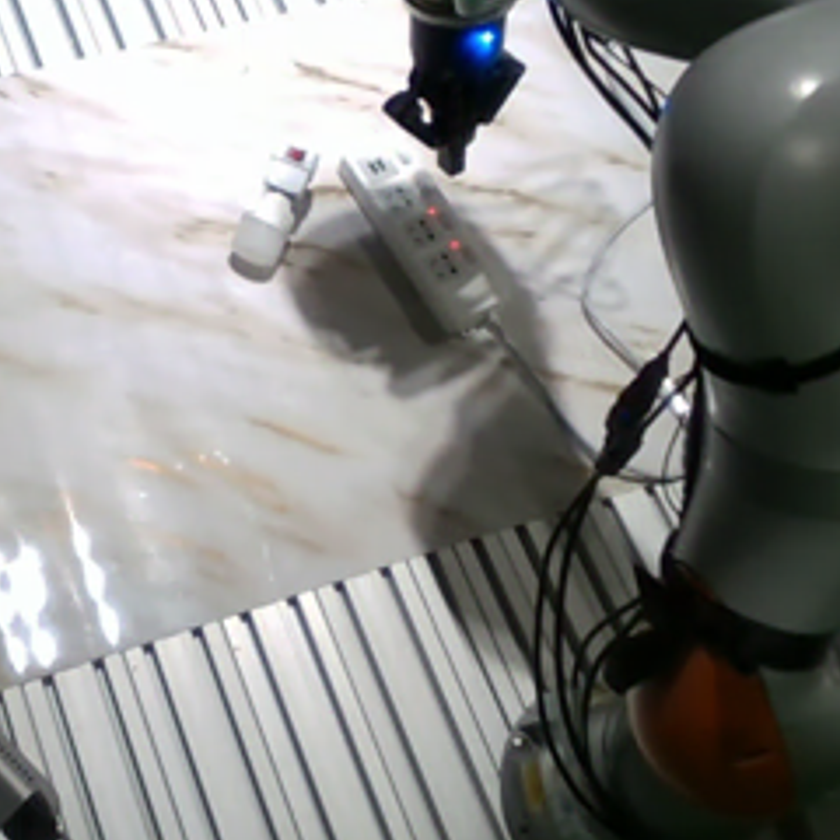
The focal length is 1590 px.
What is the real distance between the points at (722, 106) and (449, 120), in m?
0.49
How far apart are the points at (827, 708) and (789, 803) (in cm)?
6.6
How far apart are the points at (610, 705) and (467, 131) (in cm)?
50.9
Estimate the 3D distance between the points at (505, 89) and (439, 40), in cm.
11.0
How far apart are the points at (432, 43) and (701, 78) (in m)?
0.42
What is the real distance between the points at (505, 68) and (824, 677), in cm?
56.5
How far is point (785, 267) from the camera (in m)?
0.81
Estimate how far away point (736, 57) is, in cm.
81.3
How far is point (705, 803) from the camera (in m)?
0.97
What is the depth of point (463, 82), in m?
1.27
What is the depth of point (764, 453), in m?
0.90
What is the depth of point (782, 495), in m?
0.90
